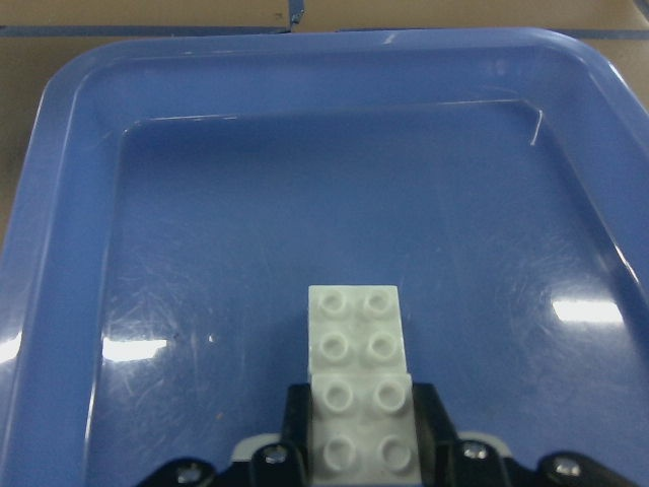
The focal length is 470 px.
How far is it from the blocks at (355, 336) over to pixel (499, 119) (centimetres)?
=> It's about 15.5cm.
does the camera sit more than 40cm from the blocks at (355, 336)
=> No.
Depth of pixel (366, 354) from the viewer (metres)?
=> 0.155m or so.
